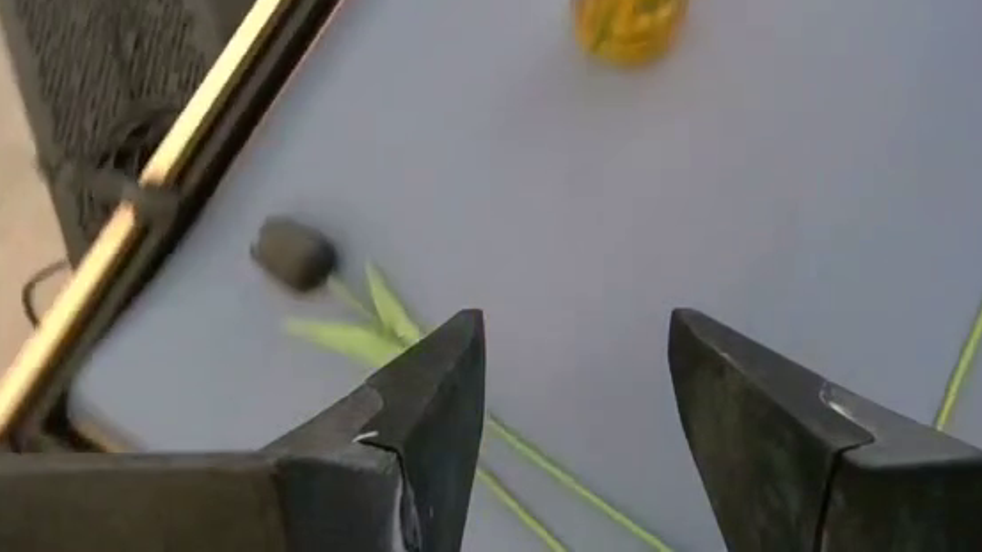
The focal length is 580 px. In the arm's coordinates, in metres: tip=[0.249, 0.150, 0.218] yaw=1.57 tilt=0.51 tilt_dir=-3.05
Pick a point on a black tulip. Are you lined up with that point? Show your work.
Black tulip: pixel (292, 251)
Spot straight below the gripper: (565, 332)
Gap right in the picture: about -0.150 m
Gap up in the picture: about 0.045 m
Picture right, in the arm's axes = (cos(yaw), sin(yaw)) = (cos(1.57), sin(1.57)) = (0.001, 1.000)
Picture up, in the arm's axes = (-sin(yaw), cos(yaw)) = (-1.000, 0.001)
Move = gap right * picture right + gap up * picture up = -0.150 * (0.001, 1.000) + 0.045 * (-1.000, 0.001) = (-0.045, -0.150) m
New position = tip + move = (0.249, 0.150) + (-0.045, -0.150) = (0.204, 0.000) m
Distance to move = sqrt((-0.045)^2 + (-0.150)^2) = 0.157 m
Lined up (within 0.02 m)? 0.157 >= 0.02, so no
